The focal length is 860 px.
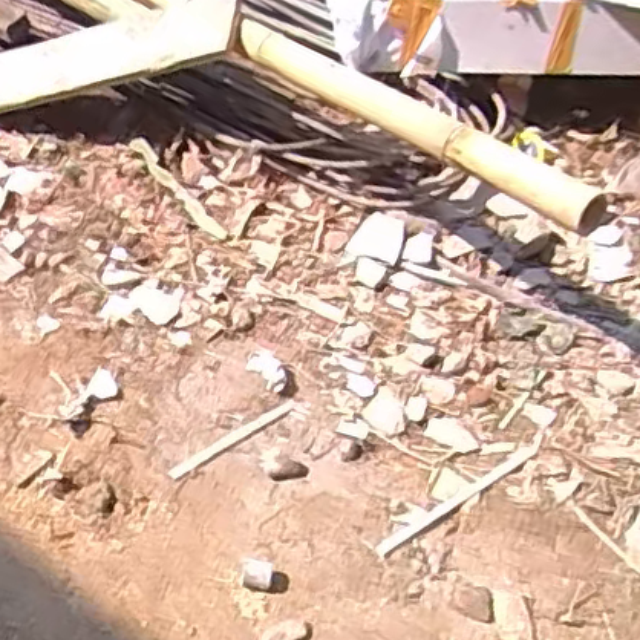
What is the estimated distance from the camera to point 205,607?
37.89 inches

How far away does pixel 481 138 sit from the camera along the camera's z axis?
3.748 feet

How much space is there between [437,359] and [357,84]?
1.400 ft

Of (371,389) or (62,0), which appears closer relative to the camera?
(371,389)

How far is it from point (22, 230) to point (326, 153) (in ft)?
1.73

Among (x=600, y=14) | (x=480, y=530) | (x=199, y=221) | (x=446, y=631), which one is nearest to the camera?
(x=446, y=631)

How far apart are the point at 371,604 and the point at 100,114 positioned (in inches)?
41.14

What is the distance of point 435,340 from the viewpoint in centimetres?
128.0

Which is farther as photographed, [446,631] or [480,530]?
[480,530]

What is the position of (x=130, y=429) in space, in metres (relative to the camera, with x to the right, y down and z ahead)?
(-0.248, 0.144, 1.124)

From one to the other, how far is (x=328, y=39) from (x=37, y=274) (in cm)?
72.9

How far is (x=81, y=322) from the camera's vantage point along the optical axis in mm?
1250

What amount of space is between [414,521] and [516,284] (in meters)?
0.49

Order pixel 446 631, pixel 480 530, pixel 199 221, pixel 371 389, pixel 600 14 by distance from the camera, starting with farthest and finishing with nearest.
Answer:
pixel 600 14, pixel 199 221, pixel 371 389, pixel 480 530, pixel 446 631

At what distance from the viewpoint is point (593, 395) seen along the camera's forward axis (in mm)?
1226

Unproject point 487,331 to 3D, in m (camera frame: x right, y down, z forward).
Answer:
(0.249, 0.017, 1.295)

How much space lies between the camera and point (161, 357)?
4.004ft

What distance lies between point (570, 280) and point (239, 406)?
0.61m

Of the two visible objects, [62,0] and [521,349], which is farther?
[62,0]

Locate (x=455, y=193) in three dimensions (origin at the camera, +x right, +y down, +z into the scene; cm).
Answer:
(24.0, -22.3, 154.4)

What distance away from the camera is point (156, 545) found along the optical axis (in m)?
1.01

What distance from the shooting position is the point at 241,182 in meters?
1.51

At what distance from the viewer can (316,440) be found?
3.763 feet
